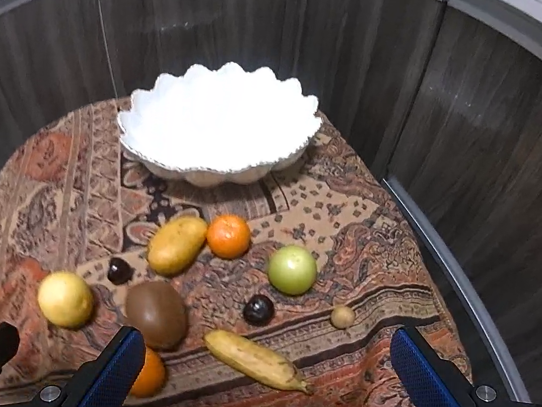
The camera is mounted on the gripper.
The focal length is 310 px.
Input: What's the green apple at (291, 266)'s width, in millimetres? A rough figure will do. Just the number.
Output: 47
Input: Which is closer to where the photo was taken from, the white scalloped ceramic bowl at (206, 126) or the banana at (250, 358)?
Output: banana
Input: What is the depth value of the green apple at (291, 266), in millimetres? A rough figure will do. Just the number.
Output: 290
